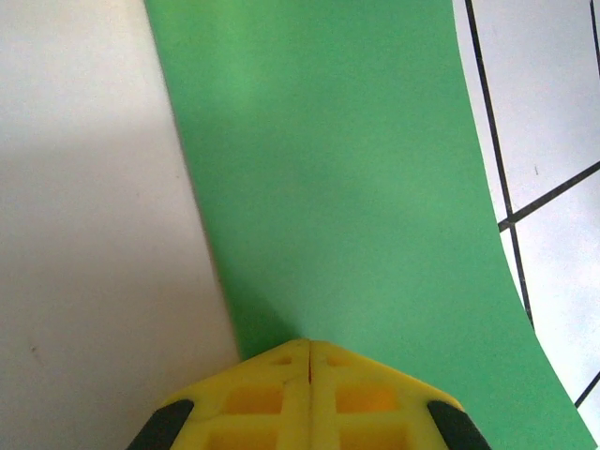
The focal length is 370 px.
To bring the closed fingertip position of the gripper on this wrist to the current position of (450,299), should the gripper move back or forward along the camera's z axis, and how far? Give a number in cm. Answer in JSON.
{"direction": "forward", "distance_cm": 3.3}

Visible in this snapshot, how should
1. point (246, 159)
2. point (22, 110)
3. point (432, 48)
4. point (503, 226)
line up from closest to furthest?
point (22, 110) → point (246, 159) → point (432, 48) → point (503, 226)

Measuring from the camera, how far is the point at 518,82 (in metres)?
0.143

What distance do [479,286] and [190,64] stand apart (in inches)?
4.67

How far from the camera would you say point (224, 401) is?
2.62 inches

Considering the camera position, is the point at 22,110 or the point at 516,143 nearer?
the point at 22,110

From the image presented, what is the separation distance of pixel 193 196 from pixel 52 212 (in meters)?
0.026

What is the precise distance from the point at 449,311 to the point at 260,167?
8.4 cm

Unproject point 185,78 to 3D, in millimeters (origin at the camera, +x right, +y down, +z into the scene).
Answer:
(-24, -32, 78)

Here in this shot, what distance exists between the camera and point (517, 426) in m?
0.148

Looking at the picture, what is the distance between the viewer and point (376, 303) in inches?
4.28

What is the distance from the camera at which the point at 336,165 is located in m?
0.099

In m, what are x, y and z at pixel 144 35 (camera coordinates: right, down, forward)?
(-0.031, -0.039, 0.074)

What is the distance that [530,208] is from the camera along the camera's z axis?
0.149 meters

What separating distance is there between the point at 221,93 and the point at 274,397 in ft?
0.213

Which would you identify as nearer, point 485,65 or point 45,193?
point 45,193

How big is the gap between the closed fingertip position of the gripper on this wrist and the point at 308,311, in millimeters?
13

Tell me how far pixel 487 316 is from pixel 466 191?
48 millimetres

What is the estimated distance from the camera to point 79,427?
7.0 cm

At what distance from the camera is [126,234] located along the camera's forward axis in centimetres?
7.3

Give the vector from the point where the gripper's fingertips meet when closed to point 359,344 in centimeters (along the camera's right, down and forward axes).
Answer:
(1.6, -0.1, 1.2)

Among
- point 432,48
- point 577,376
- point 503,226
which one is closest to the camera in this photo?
point 432,48

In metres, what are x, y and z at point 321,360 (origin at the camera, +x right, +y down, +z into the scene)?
(0.005, 0.029, 0.080)

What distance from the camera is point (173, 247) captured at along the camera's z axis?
0.078m

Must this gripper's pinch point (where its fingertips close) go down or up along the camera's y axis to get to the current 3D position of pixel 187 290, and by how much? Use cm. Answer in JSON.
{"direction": "up", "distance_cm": 2.1}

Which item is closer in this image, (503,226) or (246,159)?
(246,159)

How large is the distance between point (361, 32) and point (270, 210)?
5.7 centimetres
